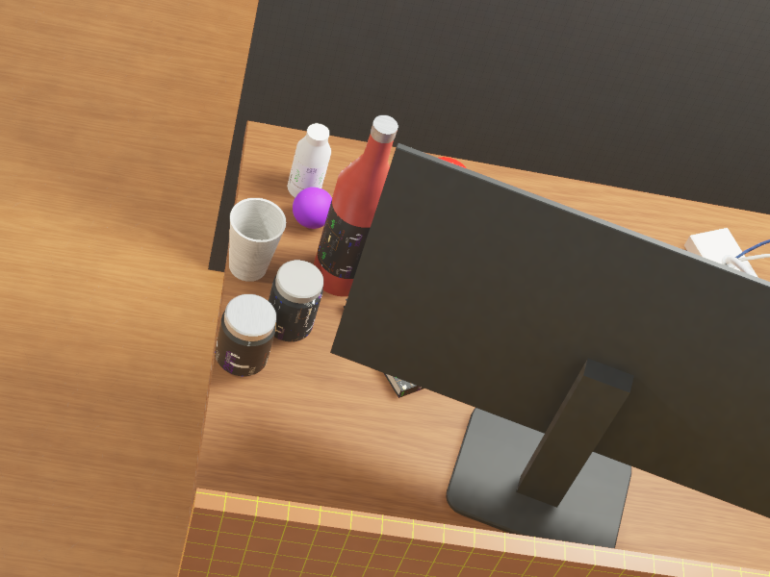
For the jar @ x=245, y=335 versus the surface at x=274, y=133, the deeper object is the surface at x=274, y=133.
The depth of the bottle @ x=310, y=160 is 2.00 metres.
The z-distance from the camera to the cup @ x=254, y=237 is 1.97 metres.
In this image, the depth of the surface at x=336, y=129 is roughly 2.45 metres.
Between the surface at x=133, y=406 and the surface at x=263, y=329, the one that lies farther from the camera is the surface at x=133, y=406.
